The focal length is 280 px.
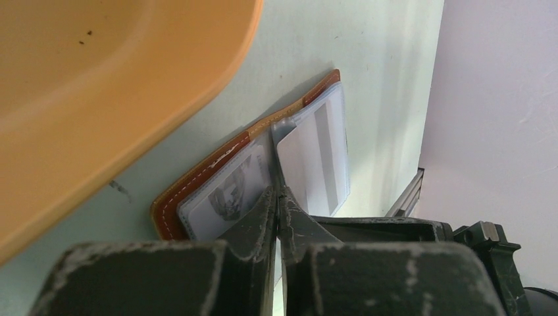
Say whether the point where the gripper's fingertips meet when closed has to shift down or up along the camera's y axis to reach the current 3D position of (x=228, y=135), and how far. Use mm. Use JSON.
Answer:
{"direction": "up", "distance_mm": 28}

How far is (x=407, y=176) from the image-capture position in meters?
0.517

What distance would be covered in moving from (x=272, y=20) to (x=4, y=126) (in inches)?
4.39

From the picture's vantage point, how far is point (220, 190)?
116 millimetres

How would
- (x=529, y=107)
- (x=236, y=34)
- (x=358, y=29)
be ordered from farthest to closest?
(x=529, y=107) → (x=358, y=29) → (x=236, y=34)

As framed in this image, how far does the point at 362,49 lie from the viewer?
9.24 inches

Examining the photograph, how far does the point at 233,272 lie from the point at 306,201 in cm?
14.1

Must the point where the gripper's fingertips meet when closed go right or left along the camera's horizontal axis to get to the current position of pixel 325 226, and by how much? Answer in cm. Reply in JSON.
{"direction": "right", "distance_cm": 2.7}

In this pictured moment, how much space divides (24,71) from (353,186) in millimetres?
257

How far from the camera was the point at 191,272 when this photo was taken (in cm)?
3.2

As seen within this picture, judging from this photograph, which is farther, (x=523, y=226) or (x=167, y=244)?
(x=523, y=226)

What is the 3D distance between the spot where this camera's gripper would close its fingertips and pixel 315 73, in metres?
0.081

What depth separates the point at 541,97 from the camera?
51.9 cm

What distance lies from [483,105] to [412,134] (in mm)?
219

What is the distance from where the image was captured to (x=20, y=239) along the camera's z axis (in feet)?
0.129

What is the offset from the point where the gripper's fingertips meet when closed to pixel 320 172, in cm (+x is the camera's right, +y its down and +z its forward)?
(2.8, -0.9, 3.9)

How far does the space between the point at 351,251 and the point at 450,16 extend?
697 mm

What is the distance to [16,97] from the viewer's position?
2.52 inches

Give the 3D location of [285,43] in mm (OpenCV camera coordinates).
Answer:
(3, -61, 148)

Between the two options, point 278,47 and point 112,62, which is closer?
point 112,62

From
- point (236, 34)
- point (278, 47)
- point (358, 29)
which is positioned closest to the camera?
point (236, 34)

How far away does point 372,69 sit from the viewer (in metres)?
0.263

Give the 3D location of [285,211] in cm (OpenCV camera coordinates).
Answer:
(0.2, 2.0, 10.7)

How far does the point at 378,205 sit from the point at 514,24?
452 mm

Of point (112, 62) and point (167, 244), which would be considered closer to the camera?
point (167, 244)

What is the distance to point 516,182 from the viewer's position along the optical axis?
57.1cm

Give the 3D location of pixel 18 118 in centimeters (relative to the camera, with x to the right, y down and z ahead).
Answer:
(-6.0, -0.9, 6.5)
